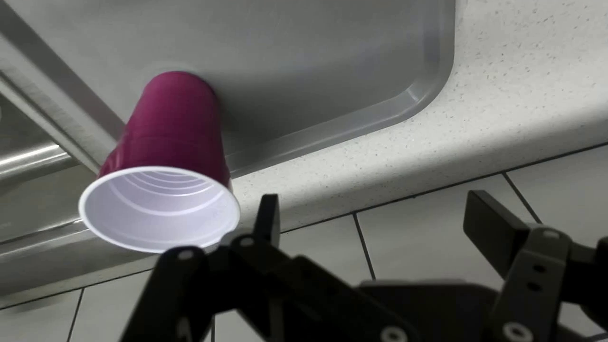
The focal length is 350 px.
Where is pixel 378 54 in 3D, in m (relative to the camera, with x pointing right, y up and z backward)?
(0.061, 0.095, -0.294)

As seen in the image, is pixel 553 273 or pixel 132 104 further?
pixel 132 104

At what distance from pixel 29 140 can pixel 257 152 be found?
1.042 ft

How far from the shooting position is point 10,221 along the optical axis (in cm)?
42.3

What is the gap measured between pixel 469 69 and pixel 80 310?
569mm

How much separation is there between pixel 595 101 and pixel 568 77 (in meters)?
0.066

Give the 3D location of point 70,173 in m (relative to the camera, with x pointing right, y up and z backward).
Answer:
(-0.309, -0.008, -0.452)

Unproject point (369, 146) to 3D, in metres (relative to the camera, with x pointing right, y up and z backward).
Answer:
(0.068, 0.023, -0.379)

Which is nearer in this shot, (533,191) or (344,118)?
(344,118)

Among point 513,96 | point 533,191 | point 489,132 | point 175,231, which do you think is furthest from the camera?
point 533,191

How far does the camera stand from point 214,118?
0.872 feet

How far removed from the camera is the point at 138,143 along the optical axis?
206 millimetres

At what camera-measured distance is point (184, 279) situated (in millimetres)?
95

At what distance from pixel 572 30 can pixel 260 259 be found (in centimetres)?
36.0

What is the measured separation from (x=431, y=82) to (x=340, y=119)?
3.46 inches

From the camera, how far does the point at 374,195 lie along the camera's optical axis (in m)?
0.449

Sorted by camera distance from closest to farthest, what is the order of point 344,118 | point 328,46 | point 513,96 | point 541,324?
point 541,324 < point 328,46 < point 344,118 < point 513,96

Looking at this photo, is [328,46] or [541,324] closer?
[541,324]

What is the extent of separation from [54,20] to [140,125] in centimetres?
9.8

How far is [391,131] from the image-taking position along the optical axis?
0.368 meters

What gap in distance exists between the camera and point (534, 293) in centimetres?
8.0

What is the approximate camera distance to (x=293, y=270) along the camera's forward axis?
9.3 centimetres

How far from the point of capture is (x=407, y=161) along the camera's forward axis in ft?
1.345
